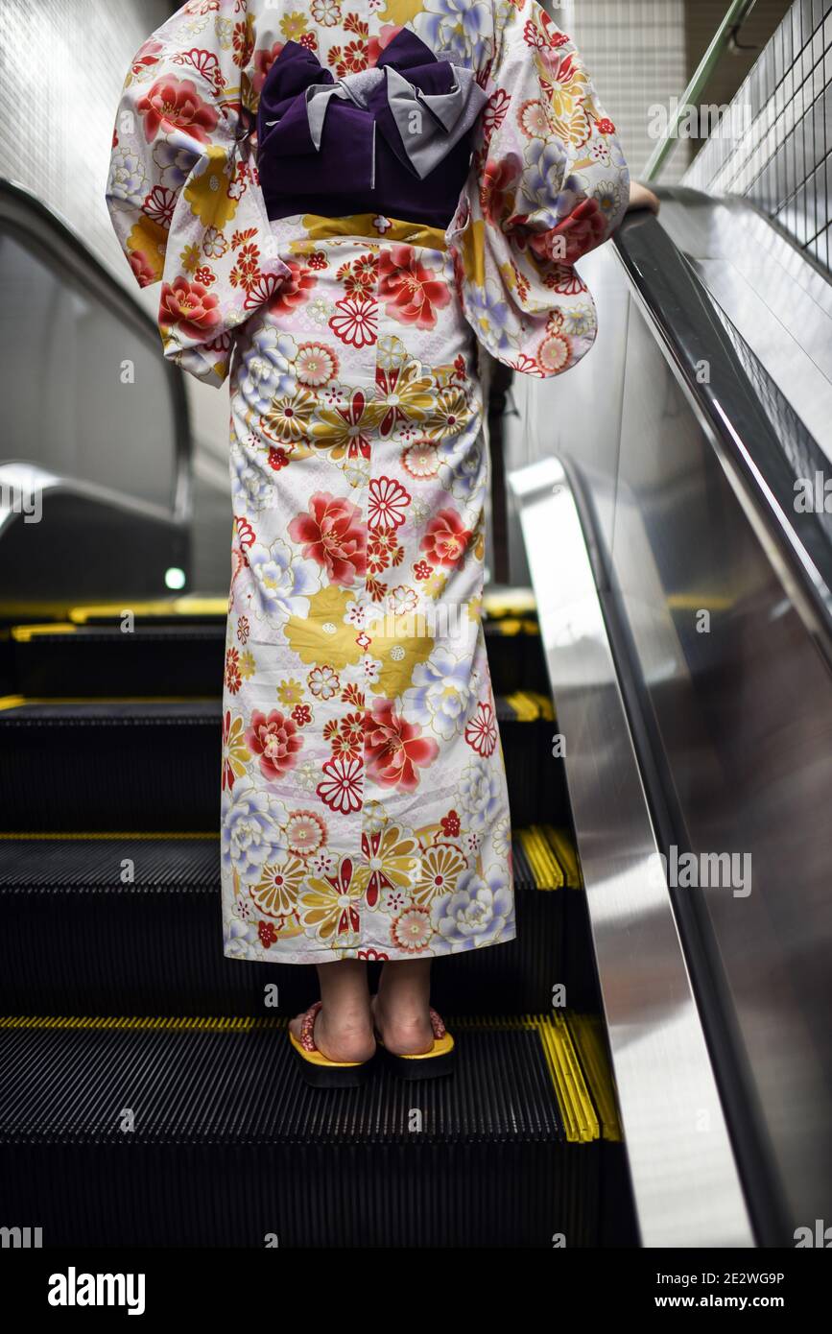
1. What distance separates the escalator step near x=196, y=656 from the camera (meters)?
~2.62 m
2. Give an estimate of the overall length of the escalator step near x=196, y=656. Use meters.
~1.03 m
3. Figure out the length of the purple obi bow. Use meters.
~0.28 m
